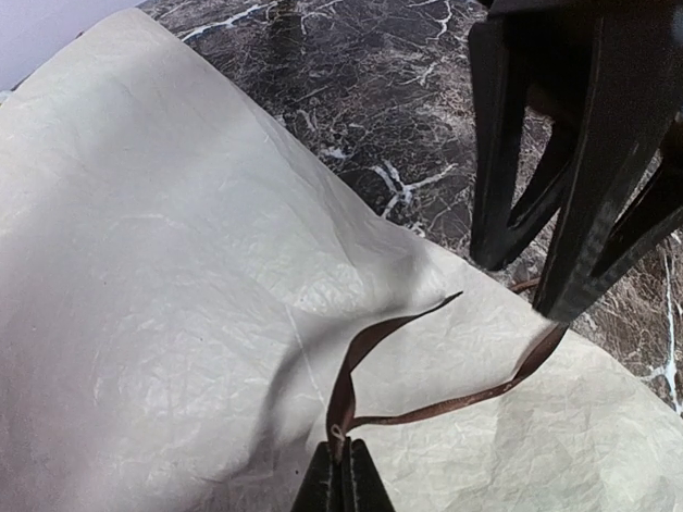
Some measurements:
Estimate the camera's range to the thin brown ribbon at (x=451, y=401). 12.5 centimeters
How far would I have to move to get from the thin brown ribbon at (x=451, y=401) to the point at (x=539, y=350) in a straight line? 5.0 centimeters
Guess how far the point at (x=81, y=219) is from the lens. 10.7 centimeters
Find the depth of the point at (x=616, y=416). 11.3 centimeters
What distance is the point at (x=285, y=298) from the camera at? 13.0 centimeters
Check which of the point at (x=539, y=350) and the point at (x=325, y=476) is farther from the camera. the point at (x=539, y=350)
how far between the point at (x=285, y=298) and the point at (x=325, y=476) 6.9 centimeters
